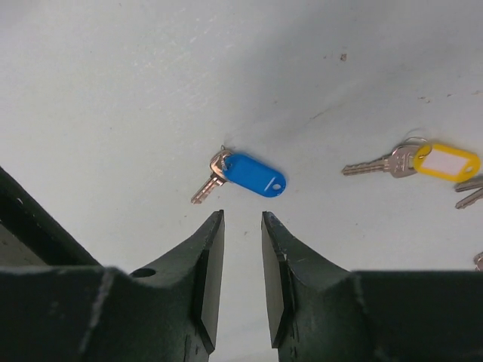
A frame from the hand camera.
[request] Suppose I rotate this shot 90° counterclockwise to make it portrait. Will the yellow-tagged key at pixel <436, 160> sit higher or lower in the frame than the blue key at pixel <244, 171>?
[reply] Higher
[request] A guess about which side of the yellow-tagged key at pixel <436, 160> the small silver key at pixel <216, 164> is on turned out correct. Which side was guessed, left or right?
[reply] Left
